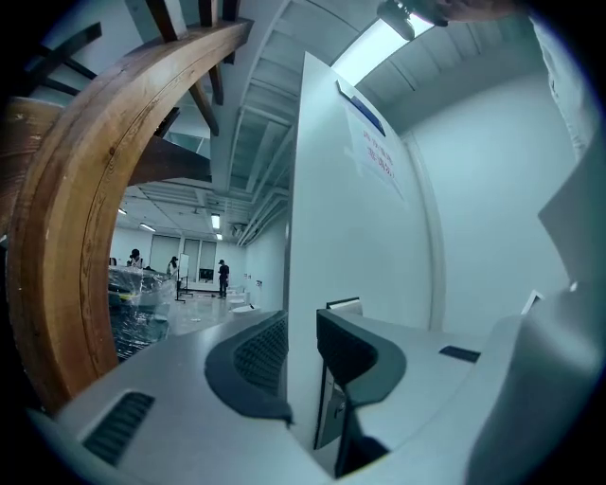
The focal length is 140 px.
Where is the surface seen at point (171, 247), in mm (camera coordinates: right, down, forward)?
(-4192, 183, 3611)

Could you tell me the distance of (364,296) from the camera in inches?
9.10

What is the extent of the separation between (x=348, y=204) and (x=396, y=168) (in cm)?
42.5

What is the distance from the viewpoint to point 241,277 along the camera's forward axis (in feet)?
13.129

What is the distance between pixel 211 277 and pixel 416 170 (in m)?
4.993

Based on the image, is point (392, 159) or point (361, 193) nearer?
point (361, 193)

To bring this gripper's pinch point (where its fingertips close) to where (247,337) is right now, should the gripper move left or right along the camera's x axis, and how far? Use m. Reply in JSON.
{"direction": "left", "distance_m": 0.038}

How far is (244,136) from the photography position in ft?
4.385

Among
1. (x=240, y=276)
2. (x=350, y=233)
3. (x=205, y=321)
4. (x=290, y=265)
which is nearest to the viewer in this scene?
(x=290, y=265)

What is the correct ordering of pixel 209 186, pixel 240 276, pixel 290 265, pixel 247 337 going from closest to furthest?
1. pixel 247 337
2. pixel 290 265
3. pixel 209 186
4. pixel 240 276

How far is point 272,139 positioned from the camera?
1.171m

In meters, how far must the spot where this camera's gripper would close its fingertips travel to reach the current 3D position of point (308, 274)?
0.063

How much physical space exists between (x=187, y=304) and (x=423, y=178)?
18.904 feet

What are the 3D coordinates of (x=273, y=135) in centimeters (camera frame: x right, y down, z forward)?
(-27.7, -97.6, 112.3)

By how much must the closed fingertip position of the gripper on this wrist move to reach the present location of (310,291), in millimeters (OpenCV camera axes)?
(0, 7, 60)

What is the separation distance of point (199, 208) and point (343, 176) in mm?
3519

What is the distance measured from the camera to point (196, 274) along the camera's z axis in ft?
12.688

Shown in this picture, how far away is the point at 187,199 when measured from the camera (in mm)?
2502

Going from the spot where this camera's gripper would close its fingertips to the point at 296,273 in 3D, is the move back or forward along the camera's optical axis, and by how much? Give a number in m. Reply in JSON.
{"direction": "forward", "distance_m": 0.053}

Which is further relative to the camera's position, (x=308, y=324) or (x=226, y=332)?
(x=308, y=324)

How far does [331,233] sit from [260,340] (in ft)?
0.536

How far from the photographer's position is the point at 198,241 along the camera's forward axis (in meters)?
3.900

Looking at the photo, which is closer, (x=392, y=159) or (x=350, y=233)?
(x=350, y=233)

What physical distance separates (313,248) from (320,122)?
25.4 centimetres

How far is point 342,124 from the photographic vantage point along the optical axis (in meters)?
0.284

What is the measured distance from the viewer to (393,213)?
14.05 inches

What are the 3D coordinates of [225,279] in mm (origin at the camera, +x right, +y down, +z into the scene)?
(-2317, 1137, 3897)
